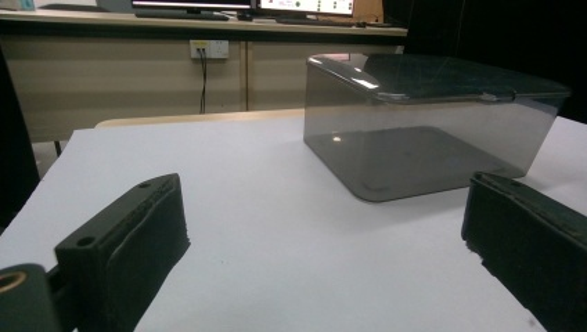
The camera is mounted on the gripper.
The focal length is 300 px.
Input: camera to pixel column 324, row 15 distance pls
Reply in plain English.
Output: From where the picture was taken, pixel column 324, row 15 is about 70.4 inches away.
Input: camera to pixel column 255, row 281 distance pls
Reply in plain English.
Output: From where the picture was taken, pixel column 255, row 281 is about 7.6 inches away.
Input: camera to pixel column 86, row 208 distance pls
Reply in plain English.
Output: From where the picture was taken, pixel column 86, row 208 is about 9.7 inches away.
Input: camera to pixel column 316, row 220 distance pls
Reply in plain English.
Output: From where the picture was taken, pixel column 316, row 220 is about 9.8 inches away.
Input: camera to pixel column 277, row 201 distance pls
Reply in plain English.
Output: From where the picture was taken, pixel column 277, row 201 is about 10.6 inches away.
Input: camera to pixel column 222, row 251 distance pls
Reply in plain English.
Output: From where the picture was taken, pixel column 222, row 251 is about 8.4 inches away.
